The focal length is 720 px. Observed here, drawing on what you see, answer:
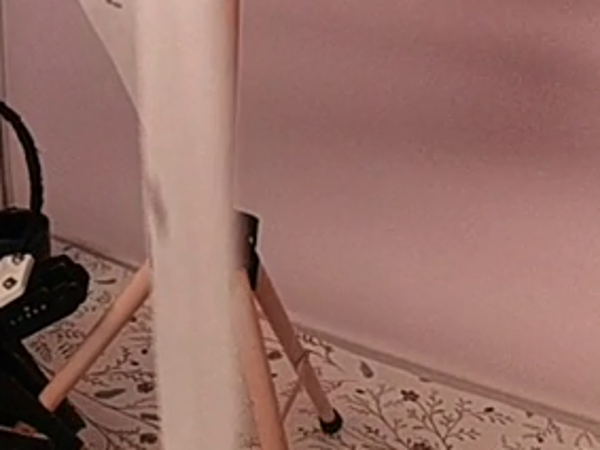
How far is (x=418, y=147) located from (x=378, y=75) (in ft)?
0.257

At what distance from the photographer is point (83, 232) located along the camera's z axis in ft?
3.106

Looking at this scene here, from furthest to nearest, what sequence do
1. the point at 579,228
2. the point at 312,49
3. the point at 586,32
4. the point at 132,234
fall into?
the point at 132,234
the point at 312,49
the point at 579,228
the point at 586,32

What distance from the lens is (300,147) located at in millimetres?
746

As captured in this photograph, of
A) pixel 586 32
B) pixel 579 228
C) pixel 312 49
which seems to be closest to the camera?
pixel 586 32

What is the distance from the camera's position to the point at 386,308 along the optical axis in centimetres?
75.6

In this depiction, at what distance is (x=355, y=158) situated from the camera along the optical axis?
718mm

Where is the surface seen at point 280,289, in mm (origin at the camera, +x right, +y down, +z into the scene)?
(-21, 73, 816)

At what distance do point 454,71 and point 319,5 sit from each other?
149mm

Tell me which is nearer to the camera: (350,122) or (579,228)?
(579,228)

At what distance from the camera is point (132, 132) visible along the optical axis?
84.9cm

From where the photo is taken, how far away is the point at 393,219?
0.720m

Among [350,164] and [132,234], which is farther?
[132,234]

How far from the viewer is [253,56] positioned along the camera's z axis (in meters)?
0.737

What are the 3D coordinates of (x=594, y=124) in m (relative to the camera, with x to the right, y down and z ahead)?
(0.260, -0.083, 0.596)

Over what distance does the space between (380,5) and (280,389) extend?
1.231 ft

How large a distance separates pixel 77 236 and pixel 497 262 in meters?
0.565

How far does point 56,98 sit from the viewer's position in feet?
2.939

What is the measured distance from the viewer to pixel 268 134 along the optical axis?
0.758 metres

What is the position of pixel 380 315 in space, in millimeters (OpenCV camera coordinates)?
(86, 95, 762)

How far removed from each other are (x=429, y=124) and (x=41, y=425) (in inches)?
17.38

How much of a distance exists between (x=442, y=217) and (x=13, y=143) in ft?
2.033
